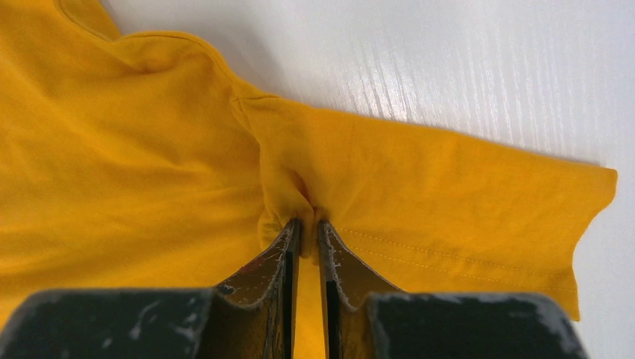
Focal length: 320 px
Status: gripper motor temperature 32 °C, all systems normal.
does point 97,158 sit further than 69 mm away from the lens Yes
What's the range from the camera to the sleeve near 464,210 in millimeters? 154
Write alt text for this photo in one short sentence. A black two-fingered gripper pinches a fold of a yellow-orange garment on a white surface.
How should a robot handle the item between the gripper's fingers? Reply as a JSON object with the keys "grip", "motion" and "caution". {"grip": "pinch a fold firmly between the fingertips", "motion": "lift slowly and smoothly", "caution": "avoid snagging or stretching the material"}
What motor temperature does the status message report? The status message reports a gripper motor temperature of 32 °C.
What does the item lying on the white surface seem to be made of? Soft woven or knitted fabric
